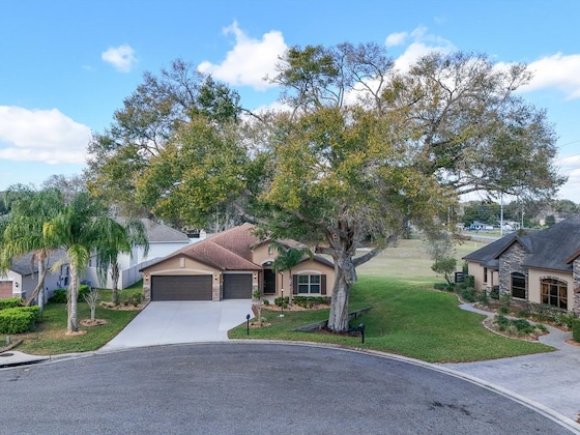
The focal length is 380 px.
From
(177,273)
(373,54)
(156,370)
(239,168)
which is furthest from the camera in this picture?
(177,273)

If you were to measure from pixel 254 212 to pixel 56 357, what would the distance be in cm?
969

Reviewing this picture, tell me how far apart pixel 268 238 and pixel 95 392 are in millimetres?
18155

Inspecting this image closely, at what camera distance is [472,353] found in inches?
590

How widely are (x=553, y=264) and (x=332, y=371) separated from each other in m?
16.2

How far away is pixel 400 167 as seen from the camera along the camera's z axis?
1456 cm

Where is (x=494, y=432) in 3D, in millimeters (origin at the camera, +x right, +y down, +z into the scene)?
(4840, 5093, 9274)

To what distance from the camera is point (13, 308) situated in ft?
59.5

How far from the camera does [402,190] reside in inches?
602

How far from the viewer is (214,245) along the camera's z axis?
29.6 m

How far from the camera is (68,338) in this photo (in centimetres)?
1645

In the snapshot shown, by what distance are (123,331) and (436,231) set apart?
15.5 m

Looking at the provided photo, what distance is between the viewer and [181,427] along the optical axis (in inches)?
354

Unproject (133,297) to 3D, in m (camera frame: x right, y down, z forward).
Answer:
(-10.12, 5.17, 24.48)

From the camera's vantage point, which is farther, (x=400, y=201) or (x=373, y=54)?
(x=373, y=54)

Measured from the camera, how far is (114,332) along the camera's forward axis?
17604mm

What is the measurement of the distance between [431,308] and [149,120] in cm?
1987

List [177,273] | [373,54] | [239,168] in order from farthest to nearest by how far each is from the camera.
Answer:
1. [177,273]
2. [373,54]
3. [239,168]

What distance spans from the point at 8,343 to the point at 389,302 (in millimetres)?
20811

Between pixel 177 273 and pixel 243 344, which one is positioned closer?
pixel 243 344

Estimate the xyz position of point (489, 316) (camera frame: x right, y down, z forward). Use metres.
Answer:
(11.33, 5.63, 22.24)

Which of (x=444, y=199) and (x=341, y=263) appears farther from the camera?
(x=341, y=263)

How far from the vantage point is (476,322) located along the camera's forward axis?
20.8 meters
